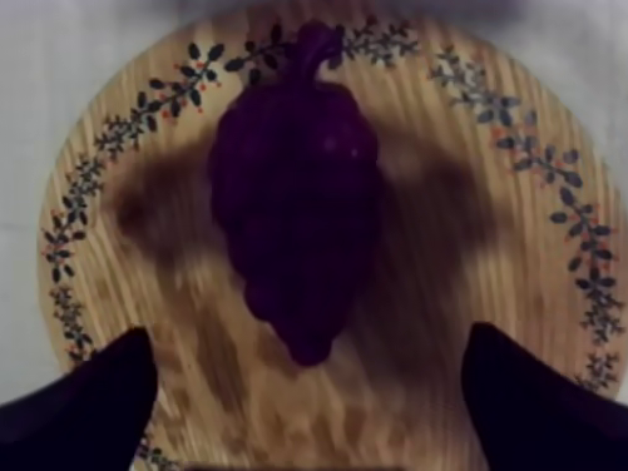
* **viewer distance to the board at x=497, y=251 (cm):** 19.7
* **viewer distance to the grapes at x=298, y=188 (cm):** 16.0
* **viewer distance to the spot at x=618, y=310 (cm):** 18.8
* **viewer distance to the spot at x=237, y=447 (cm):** 25.9
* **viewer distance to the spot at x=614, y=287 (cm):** 18.6
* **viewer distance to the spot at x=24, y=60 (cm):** 21.4
